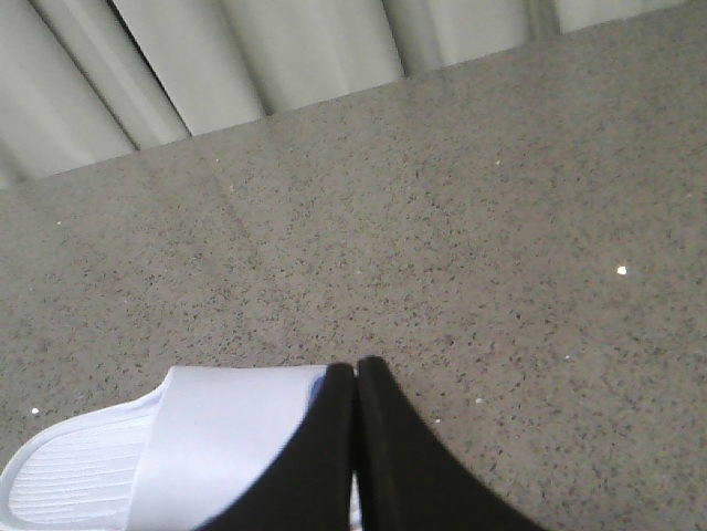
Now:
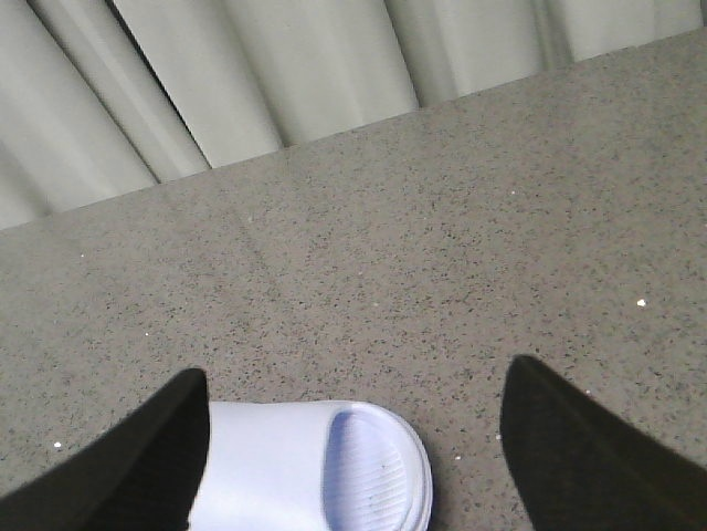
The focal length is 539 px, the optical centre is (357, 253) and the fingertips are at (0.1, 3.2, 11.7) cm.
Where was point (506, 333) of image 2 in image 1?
[488, 300]
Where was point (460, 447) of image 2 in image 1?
[439, 410]
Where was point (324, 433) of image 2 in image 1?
[304, 396]
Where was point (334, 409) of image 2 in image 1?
[314, 374]
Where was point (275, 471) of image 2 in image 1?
[255, 434]
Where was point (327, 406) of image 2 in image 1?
[308, 371]
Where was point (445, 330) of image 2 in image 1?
[427, 297]
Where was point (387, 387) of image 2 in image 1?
[368, 353]
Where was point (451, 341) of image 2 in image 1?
[433, 308]
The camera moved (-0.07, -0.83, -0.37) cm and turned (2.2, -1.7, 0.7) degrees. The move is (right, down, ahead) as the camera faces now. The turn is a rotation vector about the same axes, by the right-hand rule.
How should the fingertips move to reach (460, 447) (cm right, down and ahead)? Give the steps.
Same point in image 1: (439, 410)
Lens distortion: small, but the parallax is too slight for a reliable depth
Depth ~ 29.1 cm
Right of the camera = (x - centre x) * depth / focal length = (460 - 357) * 29.1 / 539 = 5.6 cm
Down from the camera = (y - centre y) * depth / focal length = (447 - 253) * 29.1 / 539 = 10.5 cm
From the fingertips = (right, down, depth) - fingertips = (5.6, 10.5, 29.1) - (0.1, 3.2, 11.7) = (5.5, 7.3, 17.4) cm
Between the fingers? no
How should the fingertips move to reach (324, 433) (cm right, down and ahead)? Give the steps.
Same point in image 1: (304, 396)
Lens distortion: small
Without the rotation = (304, 396) rotated by (-2.2, 1.7, -0.7) degrees = (322, 419)
Disparity in y = 419 - 433 = -14 px
Pixels from centre = 419 - 253 = 166 px
Depth = (focal length * move down - pixels from centre * move ahead) / disparity = (539 * (-0.83) - 166 * (-0.37)) / (-14) = (-447.37 - (-61.42)) / (-14) = -385.95 / (-14) = 27.6 cm
Right of the camera = (x - centre x) * depth / focal length = (324 - 357) * 27.6 / 539 = -1.7 cm
Down from the camera = (y - centre y) * depth / focal length = (433 - 253) * 27.6 / 539 = 9.2 cm
From the fingertips = (right, down, depth) - fingertips = (-1.7, 9.2, 27.6) - (0.1, 3.2, 11.7) = (-1.8, 6.0, 15.9) cm
Between the fingers? no
